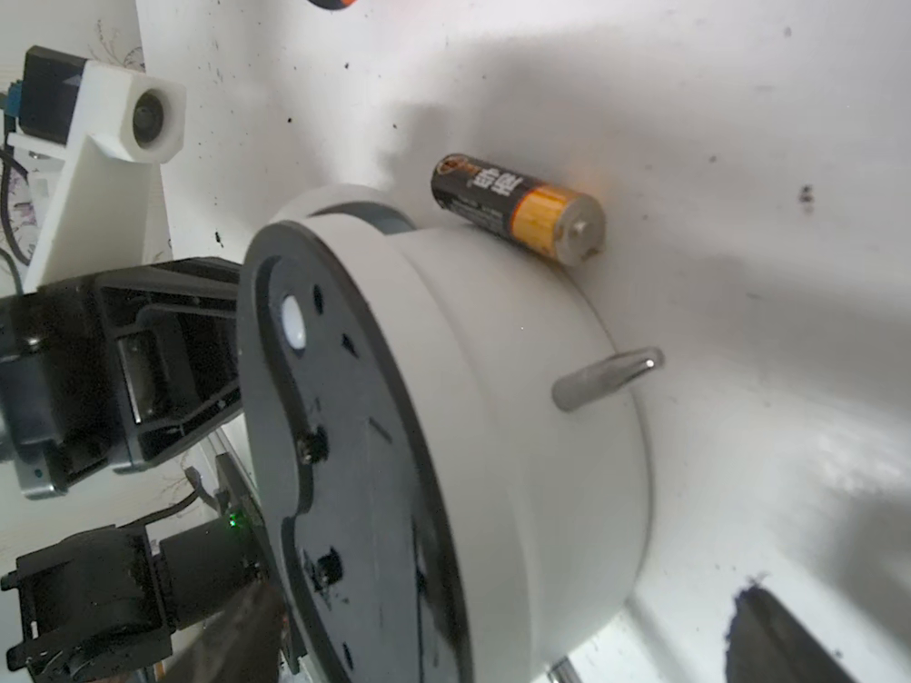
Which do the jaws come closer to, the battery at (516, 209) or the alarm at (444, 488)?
The alarm is nearer.
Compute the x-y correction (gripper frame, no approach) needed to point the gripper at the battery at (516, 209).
Shift 0.2 inches to the right and 1.6 inches up.
